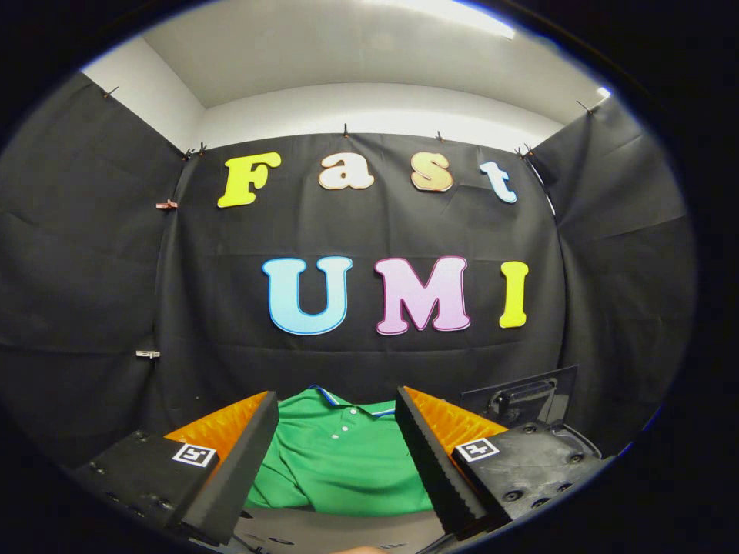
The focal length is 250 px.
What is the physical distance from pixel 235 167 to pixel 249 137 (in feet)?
0.862

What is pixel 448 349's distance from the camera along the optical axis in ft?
2.912

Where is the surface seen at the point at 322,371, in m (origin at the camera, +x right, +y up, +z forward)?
(-0.156, -0.380, 0.820)

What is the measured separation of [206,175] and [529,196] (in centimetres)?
161.6

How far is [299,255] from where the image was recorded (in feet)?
2.917

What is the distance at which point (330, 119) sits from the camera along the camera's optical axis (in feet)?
3.494

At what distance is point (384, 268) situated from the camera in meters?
0.925

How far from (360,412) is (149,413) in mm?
899

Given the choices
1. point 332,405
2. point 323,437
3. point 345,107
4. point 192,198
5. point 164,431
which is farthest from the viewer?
point 345,107

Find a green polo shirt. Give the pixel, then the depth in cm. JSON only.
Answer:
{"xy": [337, 461], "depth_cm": 18.7}

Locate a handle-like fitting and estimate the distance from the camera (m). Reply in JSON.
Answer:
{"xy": [522, 399], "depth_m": 0.388}

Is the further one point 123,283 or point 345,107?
point 345,107

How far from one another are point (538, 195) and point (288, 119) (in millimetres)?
1433

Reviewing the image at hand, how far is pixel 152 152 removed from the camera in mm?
625

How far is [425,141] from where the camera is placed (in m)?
1.079

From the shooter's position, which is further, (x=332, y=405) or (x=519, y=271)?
(x=519, y=271)

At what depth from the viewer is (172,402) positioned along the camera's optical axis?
632mm

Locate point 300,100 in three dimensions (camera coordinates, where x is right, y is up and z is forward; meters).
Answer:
(-0.347, 1.211, 1.091)

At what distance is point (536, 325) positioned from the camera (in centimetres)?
94.9
